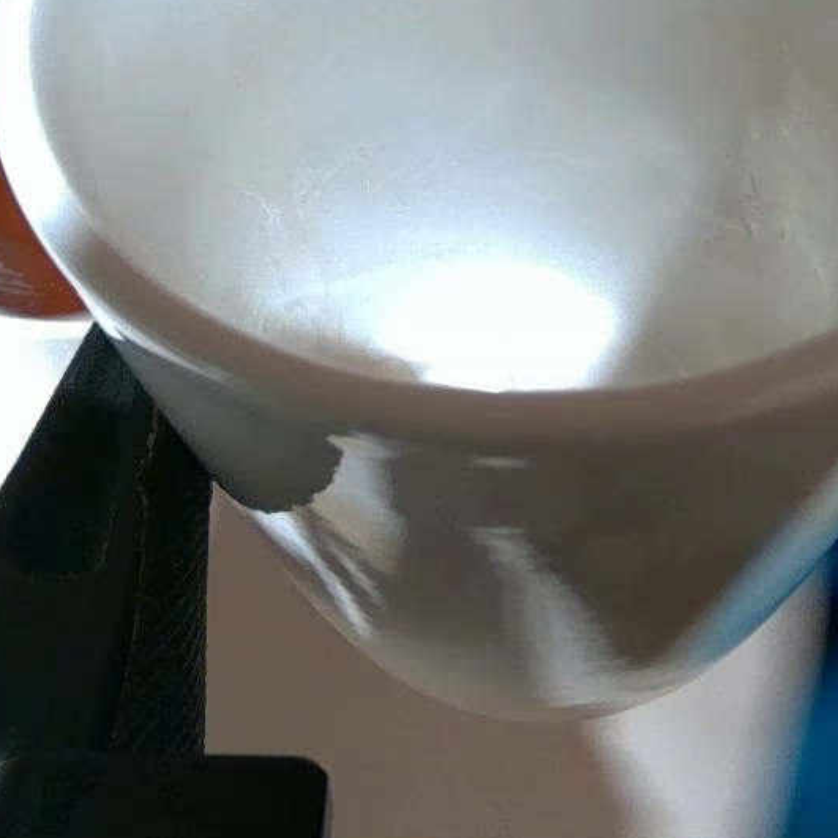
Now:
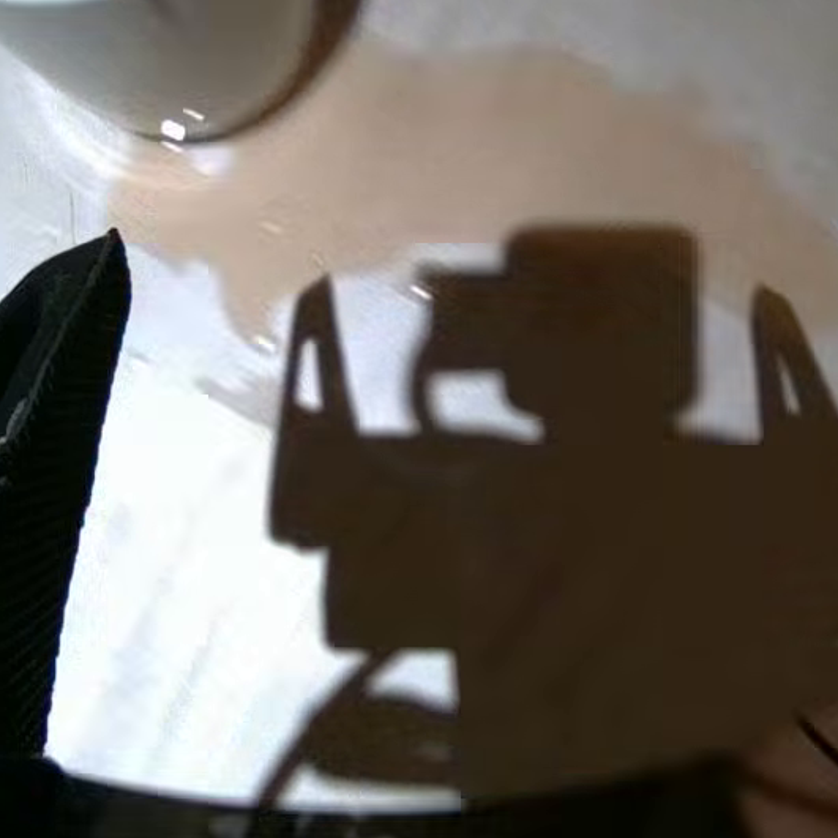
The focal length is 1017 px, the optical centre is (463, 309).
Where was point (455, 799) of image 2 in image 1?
out of view
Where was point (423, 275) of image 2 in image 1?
out of view
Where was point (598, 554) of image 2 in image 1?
out of view
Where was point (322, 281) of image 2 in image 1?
out of view
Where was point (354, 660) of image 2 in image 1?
out of view
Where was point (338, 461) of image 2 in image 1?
out of view
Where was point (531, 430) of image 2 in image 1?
out of view
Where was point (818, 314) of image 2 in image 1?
out of view
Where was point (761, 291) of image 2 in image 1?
out of view
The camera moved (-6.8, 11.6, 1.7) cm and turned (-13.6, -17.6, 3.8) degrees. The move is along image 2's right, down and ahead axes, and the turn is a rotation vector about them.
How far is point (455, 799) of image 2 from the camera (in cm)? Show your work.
Match in image 1: out of view, so can't triangulate
Depth: about 24.4 cm
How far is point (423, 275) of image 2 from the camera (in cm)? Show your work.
Match in image 1: out of view, so can't triangulate
Depth: about 25.9 cm
